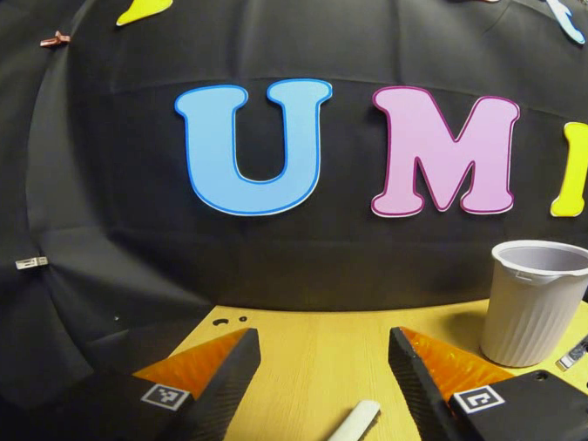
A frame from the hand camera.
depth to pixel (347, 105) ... 0.529 m
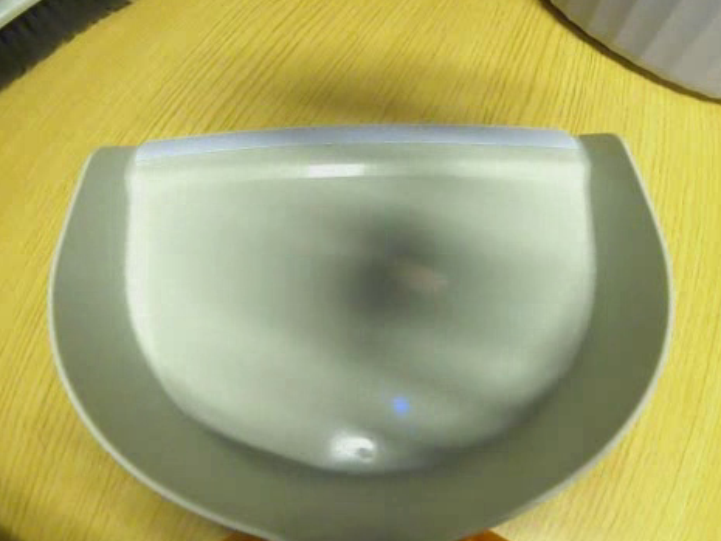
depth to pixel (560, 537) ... 0.142 m
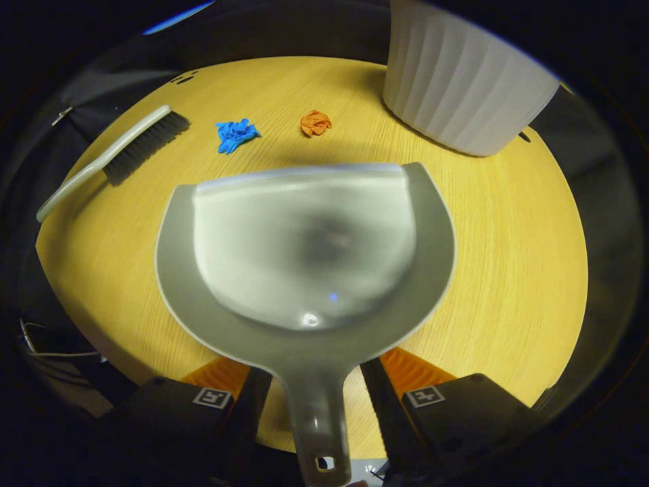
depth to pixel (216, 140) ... 0.207 m
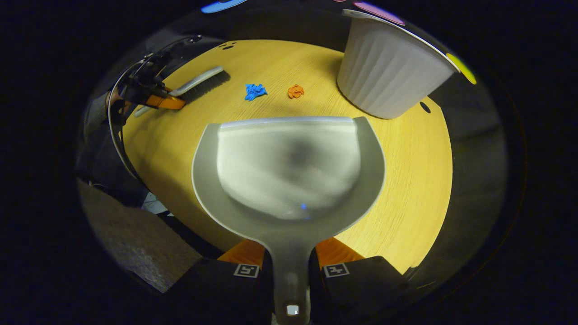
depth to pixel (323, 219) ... 0.139 m
